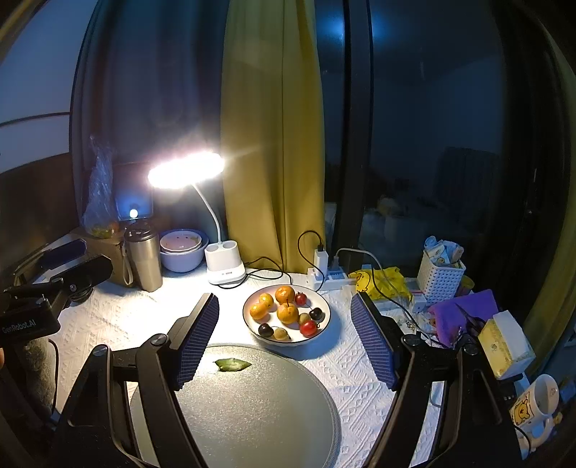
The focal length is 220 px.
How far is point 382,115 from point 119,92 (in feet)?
2.56

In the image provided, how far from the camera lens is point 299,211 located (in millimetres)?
539

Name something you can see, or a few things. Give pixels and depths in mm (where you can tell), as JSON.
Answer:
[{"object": "large grey platter", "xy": [259, 410], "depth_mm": 251}, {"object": "green leaf", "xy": [231, 364], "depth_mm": 328}, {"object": "small white plate", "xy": [297, 337]}, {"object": "fruits", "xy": [286, 313], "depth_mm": 414}]

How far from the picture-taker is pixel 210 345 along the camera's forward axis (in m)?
0.36

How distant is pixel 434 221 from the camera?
59.6 centimetres

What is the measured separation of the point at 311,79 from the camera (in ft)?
1.19

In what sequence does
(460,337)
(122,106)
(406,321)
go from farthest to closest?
(122,106)
(406,321)
(460,337)

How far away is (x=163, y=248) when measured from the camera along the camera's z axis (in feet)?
1.72

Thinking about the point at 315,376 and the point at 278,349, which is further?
the point at 278,349

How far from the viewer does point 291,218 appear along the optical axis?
0.55 metres

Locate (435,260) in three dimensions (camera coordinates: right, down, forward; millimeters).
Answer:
(358, 60, 438)

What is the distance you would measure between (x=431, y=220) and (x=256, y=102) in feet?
1.98

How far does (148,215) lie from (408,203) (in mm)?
768

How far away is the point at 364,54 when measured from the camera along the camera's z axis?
41.2 cm

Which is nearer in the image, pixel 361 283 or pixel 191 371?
pixel 191 371

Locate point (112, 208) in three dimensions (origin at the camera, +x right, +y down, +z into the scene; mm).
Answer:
(-471, -73, 468)

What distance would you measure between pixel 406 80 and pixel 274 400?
78.3cm

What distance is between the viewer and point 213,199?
0.55 m
